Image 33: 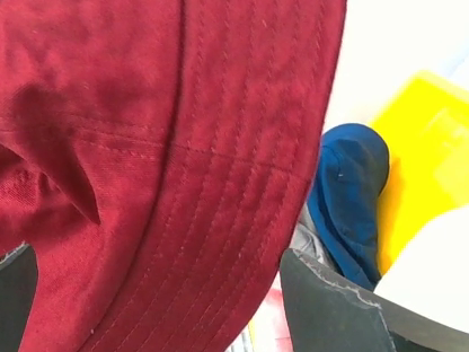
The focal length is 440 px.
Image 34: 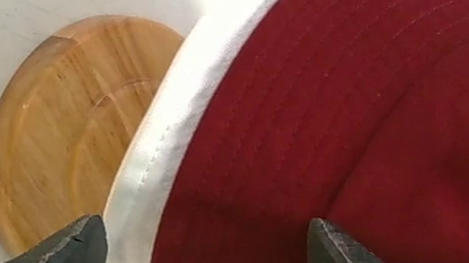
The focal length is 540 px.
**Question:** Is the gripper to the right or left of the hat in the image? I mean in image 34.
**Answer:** left

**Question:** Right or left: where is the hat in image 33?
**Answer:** left

